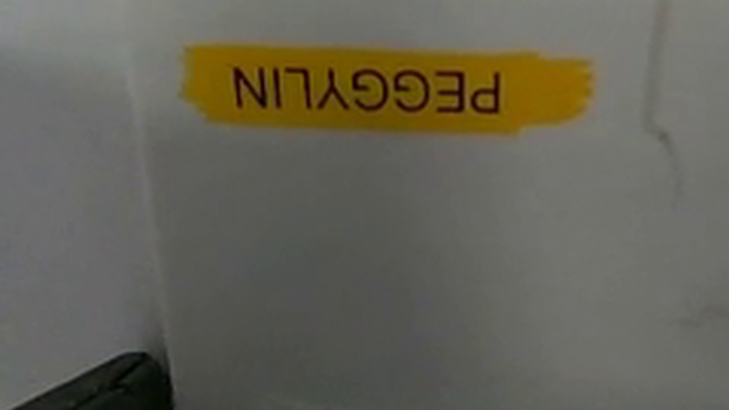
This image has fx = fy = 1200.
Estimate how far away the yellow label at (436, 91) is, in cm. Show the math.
Physical size ≈ 4.0 cm
Opposite edges: (183, 85), (590, 96)
Apparent size = √((590 − 183)² + (96 − 85)²) = 407 px
Distance from the camera = focal length × physical size / apparent size = 1200 × 4.0 / 407 = 11.8 cm
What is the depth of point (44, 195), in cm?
13.7
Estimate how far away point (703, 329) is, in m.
0.132
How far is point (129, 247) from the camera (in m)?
0.140
